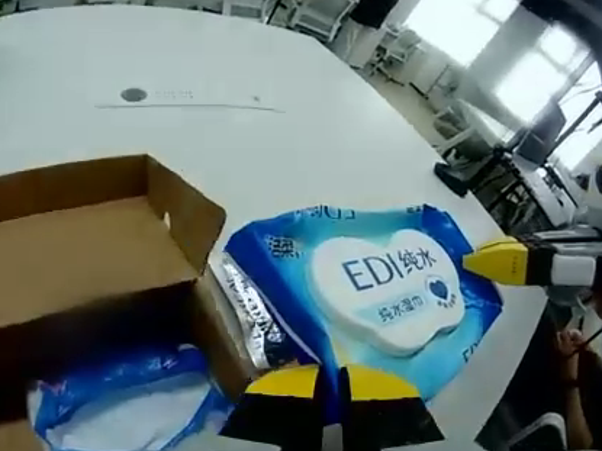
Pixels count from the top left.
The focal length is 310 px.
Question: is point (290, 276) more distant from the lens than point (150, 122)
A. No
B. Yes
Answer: A. No

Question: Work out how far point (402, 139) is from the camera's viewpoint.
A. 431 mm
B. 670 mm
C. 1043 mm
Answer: B. 670 mm

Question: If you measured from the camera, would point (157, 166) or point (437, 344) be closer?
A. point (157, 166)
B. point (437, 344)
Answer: B. point (437, 344)

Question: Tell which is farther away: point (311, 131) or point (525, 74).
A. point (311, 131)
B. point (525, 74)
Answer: B. point (525, 74)

